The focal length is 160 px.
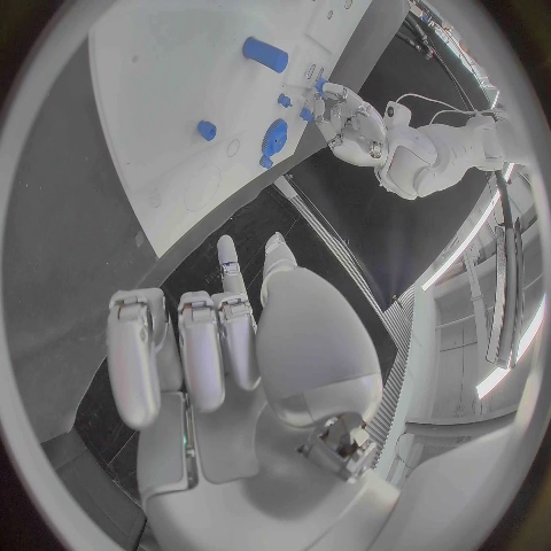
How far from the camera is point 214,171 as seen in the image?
188 millimetres

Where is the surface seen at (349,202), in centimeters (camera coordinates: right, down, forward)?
(75.0, -55.0, 130.8)

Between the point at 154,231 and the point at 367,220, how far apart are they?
1612mm

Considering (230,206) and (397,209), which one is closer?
(230,206)

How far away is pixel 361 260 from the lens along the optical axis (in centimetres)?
157.3

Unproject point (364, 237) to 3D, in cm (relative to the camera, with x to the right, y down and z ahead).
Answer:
(96.0, -31.0, 140.5)

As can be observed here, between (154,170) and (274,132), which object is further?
(274,132)

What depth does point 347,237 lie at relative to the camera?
1524mm

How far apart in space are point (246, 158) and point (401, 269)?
1.81 metres

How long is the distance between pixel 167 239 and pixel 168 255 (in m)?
0.05

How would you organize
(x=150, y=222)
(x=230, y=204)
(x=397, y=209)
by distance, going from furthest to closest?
(x=397, y=209) → (x=230, y=204) → (x=150, y=222)

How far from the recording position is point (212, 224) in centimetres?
29.7

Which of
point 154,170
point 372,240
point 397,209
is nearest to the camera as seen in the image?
point 154,170

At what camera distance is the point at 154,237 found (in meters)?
0.15

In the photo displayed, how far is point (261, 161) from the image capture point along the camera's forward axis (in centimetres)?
27.3

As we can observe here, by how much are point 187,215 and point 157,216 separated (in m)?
0.05

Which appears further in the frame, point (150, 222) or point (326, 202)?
point (326, 202)

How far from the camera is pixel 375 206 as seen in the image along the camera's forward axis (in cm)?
117.4

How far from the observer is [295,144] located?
1.186ft

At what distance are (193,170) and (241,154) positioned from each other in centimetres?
9.3

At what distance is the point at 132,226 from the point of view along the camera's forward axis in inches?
5.13

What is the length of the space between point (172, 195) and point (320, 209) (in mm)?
1563

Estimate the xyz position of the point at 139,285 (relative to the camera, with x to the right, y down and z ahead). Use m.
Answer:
(-0.201, 0.013, 0.189)
